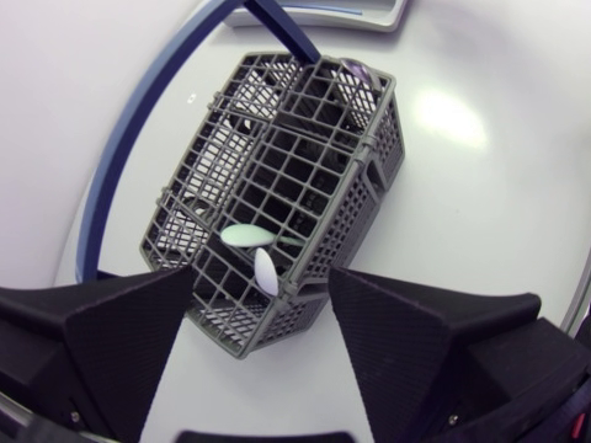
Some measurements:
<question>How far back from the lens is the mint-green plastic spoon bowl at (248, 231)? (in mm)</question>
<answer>The mint-green plastic spoon bowl at (248, 231) has a depth from the camera of 163 millimeters.</answer>
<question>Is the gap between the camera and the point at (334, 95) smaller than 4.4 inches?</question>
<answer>no</answer>
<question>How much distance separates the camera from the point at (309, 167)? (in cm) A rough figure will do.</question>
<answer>In camera coordinates, the point at (309, 167) has a depth of 18 centimeters.</answer>
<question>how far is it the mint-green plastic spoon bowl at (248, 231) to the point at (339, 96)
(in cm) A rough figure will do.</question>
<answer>Taking depth into account, the mint-green plastic spoon bowl at (248, 231) and the point at (339, 96) are 11 centimeters apart.</answer>
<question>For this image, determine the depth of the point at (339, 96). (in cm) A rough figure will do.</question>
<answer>Relative to the camera, the point at (339, 96) sits at a depth of 18 centimeters.</answer>
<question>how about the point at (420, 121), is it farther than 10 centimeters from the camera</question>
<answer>yes</answer>
